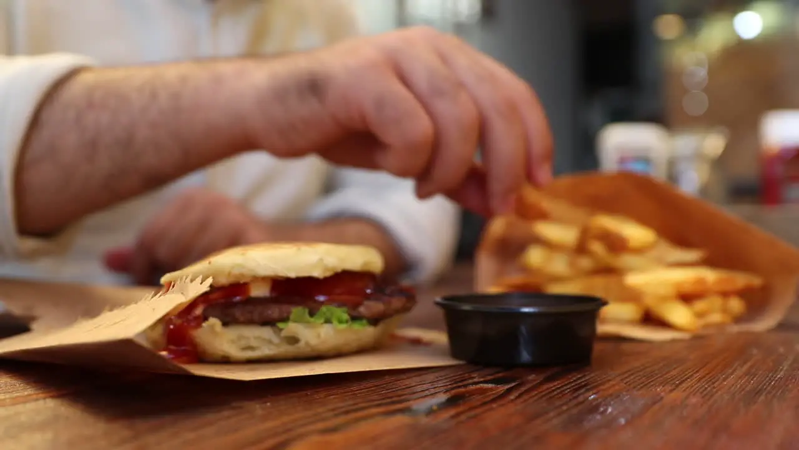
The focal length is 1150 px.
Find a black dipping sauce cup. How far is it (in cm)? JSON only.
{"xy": [522, 327], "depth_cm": 46.3}
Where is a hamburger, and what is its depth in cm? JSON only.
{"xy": [283, 305], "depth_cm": 47.5}
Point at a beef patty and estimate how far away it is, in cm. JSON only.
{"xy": [286, 306], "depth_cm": 47.4}
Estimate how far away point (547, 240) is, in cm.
61.6
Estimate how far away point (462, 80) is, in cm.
59.1
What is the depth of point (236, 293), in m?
0.476
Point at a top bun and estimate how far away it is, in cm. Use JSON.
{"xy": [280, 262], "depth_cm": 47.2}
